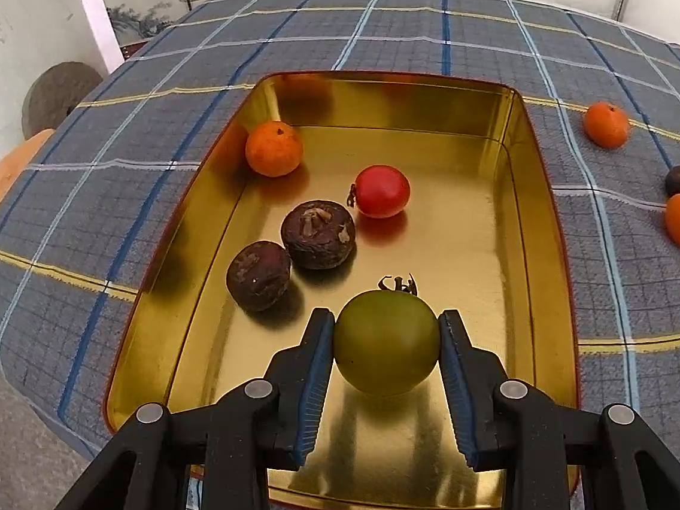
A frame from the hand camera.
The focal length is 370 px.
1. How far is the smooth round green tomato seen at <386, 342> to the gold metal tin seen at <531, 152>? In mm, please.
141
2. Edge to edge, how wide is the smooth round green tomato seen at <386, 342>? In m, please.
0.034
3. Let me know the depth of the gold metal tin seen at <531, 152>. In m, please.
0.190
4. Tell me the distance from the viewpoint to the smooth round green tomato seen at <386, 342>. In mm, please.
101
